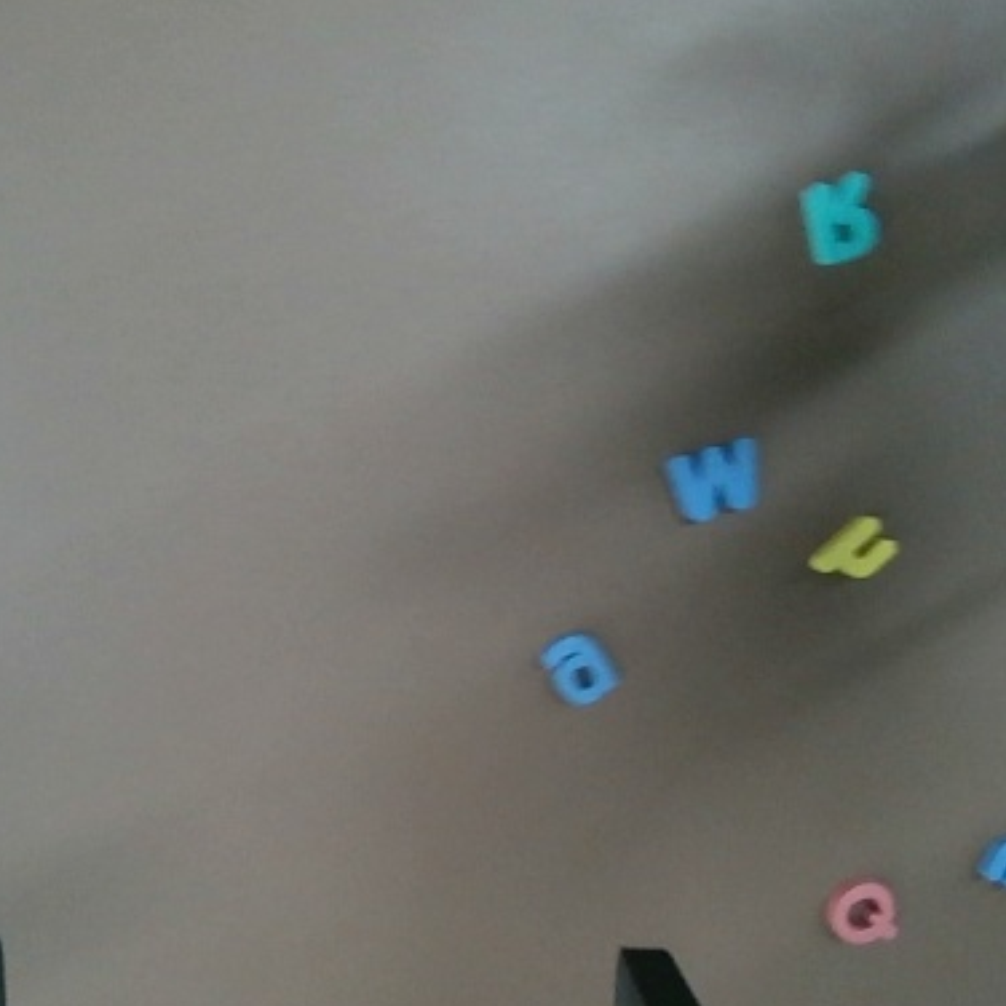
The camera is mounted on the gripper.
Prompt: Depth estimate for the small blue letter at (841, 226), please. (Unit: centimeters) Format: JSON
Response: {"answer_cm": 45}

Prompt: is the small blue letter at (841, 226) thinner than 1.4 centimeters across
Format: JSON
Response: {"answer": false}

